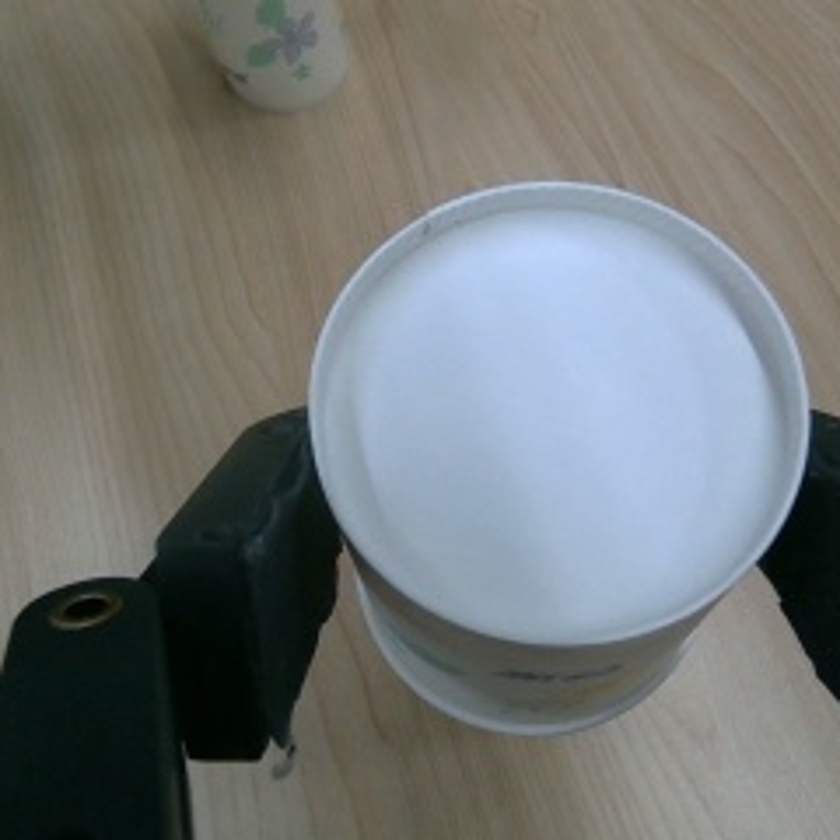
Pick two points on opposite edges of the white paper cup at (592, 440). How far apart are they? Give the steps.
True span ≈ 5.2 cm
Opposite edges: (339, 522), (799, 373)
Span in pixels = sqrt((799 - 339)^2 + (522 - 373)^2) = 484 px
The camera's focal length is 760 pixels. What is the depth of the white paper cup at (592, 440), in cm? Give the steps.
Depth = focal length * true span / span in pixels = 760 * 5.2 / 484 = 8.2 cm
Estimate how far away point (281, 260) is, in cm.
30.3
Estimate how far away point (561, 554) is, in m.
0.079
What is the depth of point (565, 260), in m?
0.092
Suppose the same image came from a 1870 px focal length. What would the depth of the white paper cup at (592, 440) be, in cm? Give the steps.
Depth = focal length * true span / span in pixels = 1870 * 5.2 / 484 = 20.1 cm
